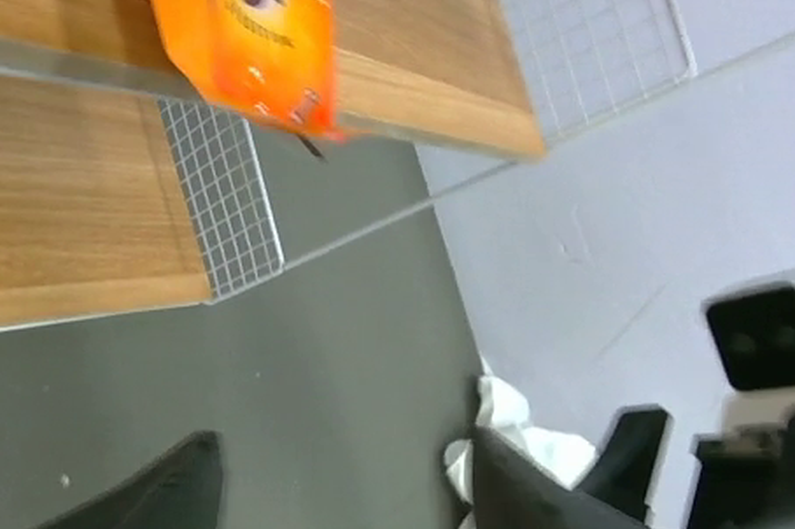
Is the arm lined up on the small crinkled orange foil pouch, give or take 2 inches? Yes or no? No
